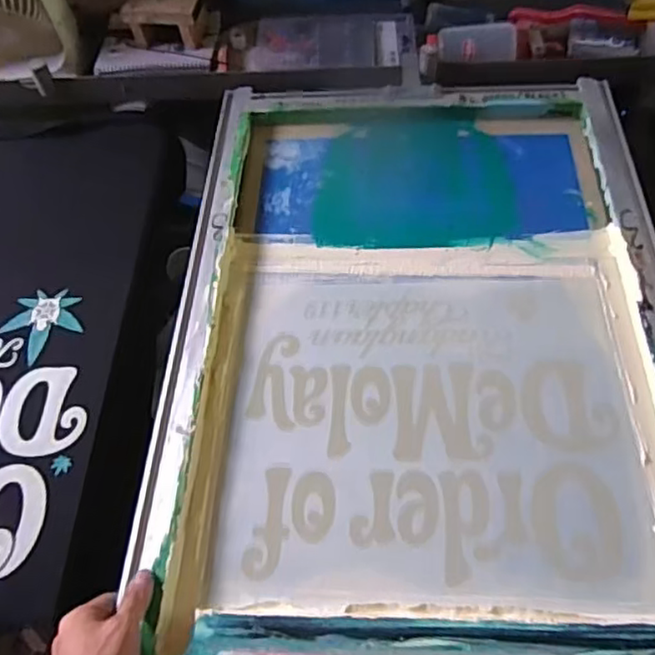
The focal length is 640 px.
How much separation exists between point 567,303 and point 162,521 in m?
0.473

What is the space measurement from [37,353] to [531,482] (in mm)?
558

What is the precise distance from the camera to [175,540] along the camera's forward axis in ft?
1.941

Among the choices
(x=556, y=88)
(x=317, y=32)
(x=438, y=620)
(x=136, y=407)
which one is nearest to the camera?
(x=438, y=620)

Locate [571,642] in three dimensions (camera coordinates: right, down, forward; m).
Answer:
(0.192, 0.245, 0.510)

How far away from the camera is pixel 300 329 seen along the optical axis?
0.713 m

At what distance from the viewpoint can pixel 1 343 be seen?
75.7 centimetres

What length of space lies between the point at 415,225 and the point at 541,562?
411 mm

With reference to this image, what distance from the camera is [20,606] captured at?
0.622 metres

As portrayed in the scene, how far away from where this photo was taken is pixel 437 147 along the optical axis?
2.791 feet

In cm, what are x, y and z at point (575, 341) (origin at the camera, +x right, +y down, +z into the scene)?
(26.6, 1.4, 67.4)

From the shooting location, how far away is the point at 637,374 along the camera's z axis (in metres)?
0.650

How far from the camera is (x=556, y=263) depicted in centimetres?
73.3

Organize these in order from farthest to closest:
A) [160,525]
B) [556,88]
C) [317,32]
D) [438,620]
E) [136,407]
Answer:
[317,32] > [556,88] > [136,407] > [160,525] > [438,620]

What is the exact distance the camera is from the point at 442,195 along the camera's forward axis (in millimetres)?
812

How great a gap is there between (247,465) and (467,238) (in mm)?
370

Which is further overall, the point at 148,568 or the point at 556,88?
the point at 556,88

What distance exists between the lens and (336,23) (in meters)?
0.954

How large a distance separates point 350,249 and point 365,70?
32.3 centimetres

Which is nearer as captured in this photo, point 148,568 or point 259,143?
point 148,568

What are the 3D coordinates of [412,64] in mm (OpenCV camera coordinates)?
(126, -388, 908)

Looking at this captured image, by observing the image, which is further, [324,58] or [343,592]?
[324,58]

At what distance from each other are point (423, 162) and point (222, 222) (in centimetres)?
28.2
